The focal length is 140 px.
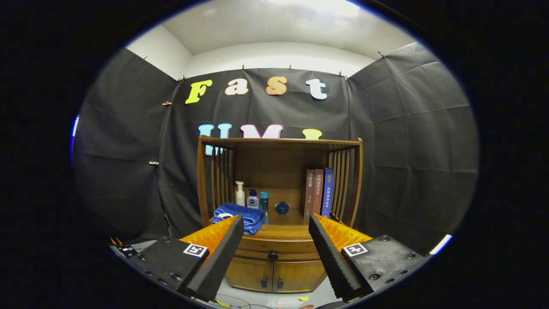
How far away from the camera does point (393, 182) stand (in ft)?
2.254

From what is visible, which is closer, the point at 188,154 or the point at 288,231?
the point at 288,231

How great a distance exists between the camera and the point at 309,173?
0.592 metres

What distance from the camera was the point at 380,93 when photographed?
30.97 inches

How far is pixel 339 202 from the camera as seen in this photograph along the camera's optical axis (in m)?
0.541

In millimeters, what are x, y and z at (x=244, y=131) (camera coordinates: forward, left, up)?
(1115, 274, 271)

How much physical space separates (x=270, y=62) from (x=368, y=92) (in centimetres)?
107.8

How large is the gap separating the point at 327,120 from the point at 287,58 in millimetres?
998

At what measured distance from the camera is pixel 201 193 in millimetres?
426

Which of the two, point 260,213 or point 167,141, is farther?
point 167,141

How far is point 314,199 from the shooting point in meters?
0.587

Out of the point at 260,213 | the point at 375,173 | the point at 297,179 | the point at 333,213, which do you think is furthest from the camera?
the point at 375,173

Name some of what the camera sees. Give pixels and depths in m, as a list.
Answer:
- dark round knob [272,255]: 0.366 m
- small dark blue lidded pot [282,207]: 0.640 m
- countertop [283,229]: 0.488 m
- top shelf [279,141]: 0.427 m
- white pump bottle [240,194]: 0.634 m
- wooden cabinet [279,180]: 0.760 m

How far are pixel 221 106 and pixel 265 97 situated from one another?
1.348 feet

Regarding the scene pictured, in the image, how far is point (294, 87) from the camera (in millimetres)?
1164

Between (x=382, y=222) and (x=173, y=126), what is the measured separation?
2.021 metres

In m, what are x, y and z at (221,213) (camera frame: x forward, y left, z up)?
(0.464, 0.210, -0.230)

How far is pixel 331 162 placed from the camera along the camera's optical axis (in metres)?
0.730
